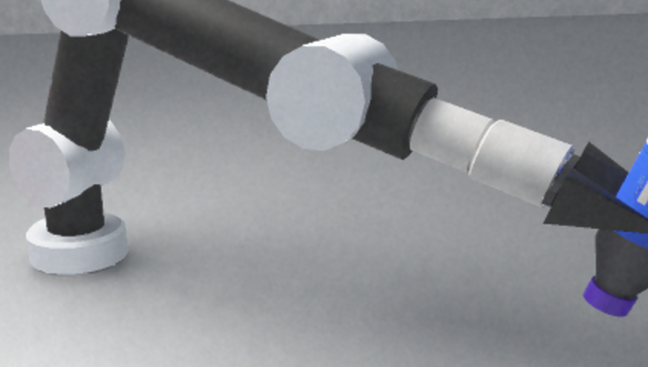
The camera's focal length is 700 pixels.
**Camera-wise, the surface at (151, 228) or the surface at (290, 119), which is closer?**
Comparing how far the surface at (151, 228) and the surface at (290, 119) are from the camera, the nearer is the surface at (290, 119).

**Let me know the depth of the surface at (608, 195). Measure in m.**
Relative to the camera, the surface at (608, 195) sits at a depth of 0.455 m.

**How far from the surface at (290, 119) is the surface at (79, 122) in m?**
The surface at (79, 122) and the surface at (290, 119) sit about 0.214 m from each other.

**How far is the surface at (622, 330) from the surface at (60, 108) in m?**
Measured point to point, the surface at (622, 330) and the surface at (60, 108) are 0.502 m apart.

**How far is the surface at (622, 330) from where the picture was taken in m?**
Along the camera's viewing axis, the surface at (622, 330) is 0.579 m out.

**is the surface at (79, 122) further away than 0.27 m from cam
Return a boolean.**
true

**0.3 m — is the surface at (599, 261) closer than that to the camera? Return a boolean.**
false

